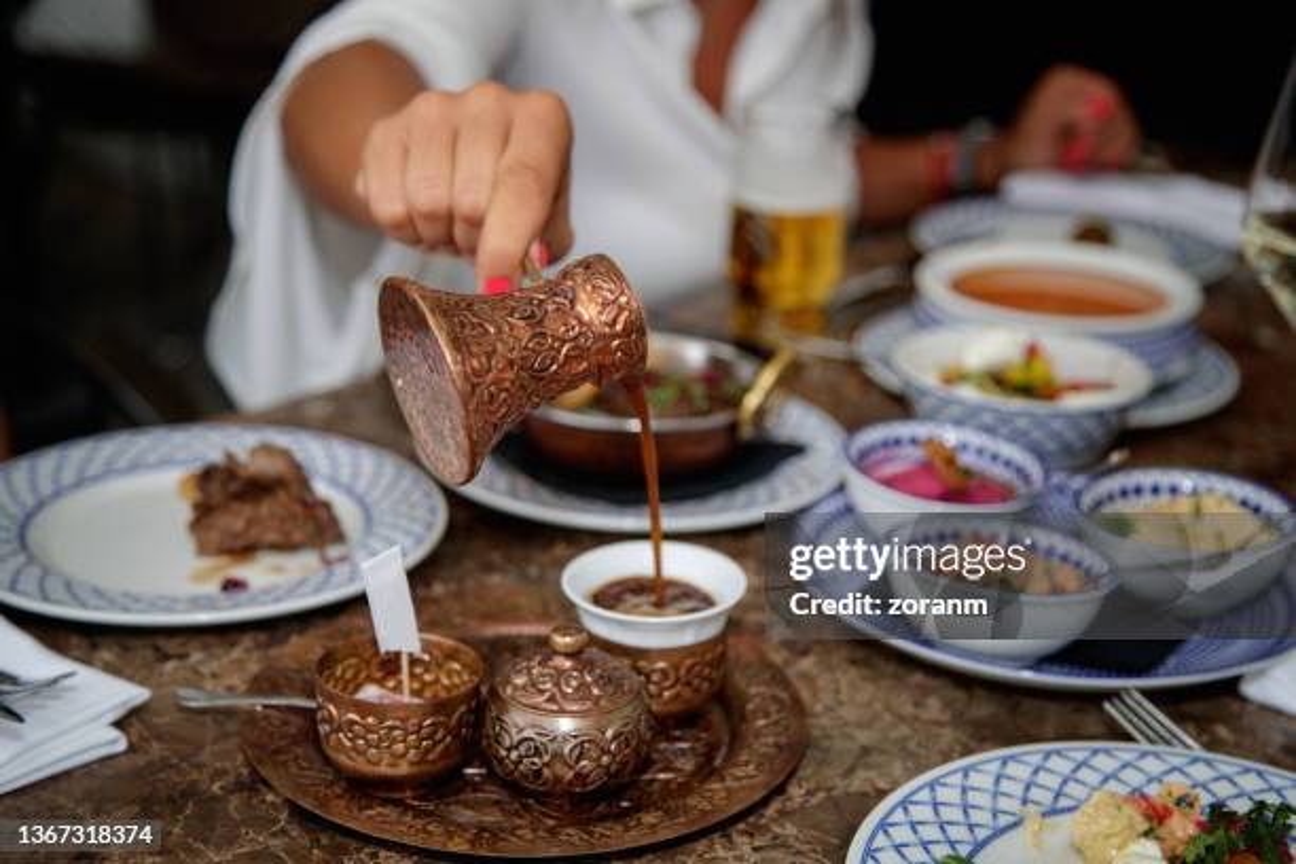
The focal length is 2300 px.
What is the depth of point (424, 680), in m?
1.139
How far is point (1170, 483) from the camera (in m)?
1.300
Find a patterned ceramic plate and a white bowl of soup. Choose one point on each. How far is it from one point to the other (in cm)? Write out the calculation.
Patterned ceramic plate: at (682, 513), depth ~ 137.0 cm
White bowl of soup: at (1066, 295), depth ~ 169.1 cm
Gap in the image plane ~ 32.3 cm
Depth gap = 169.1 - 137.0 = 32.1 cm
Straight-line distance = sqrt(gap in the image plane**2 + depth gap**2) = sqrt(32.3**2 + 32.1**2) = 45.5 cm
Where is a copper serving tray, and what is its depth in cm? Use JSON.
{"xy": [541, 826], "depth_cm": 107.9}
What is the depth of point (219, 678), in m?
1.199
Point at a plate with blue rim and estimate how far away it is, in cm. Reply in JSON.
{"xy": [1070, 674], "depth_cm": 119.6}
